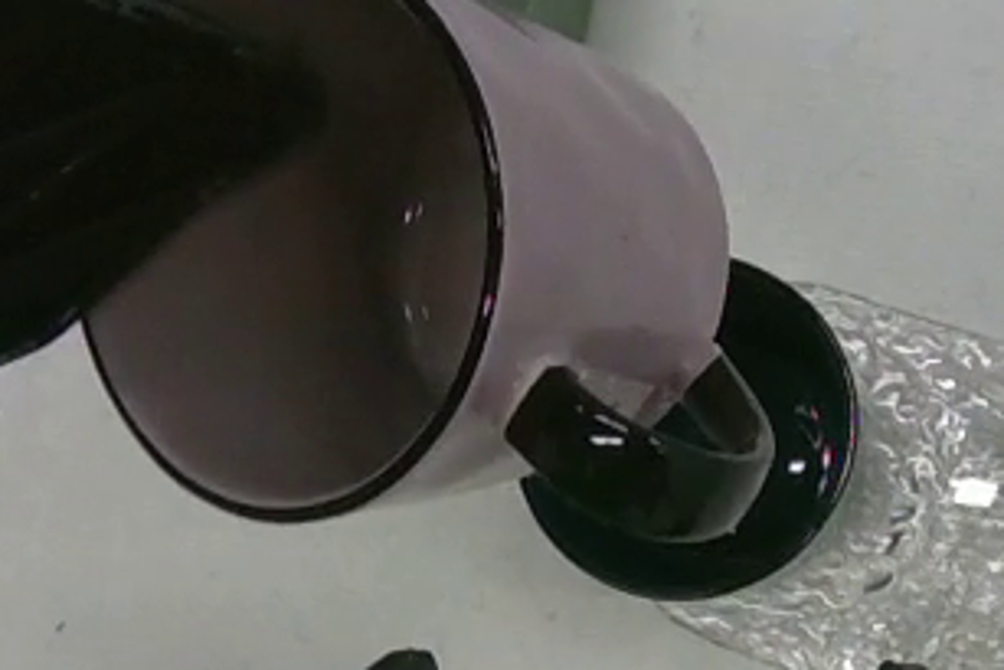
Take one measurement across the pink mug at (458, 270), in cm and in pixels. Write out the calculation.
Physical size ≈ 7.6 cm
Edge pixels: (400, 497), (522, 25)
Size in the image = √((522 - 400)² + (497 - 25)²) = 488 px
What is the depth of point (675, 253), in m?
0.220
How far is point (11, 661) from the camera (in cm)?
45.7
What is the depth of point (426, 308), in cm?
25.3
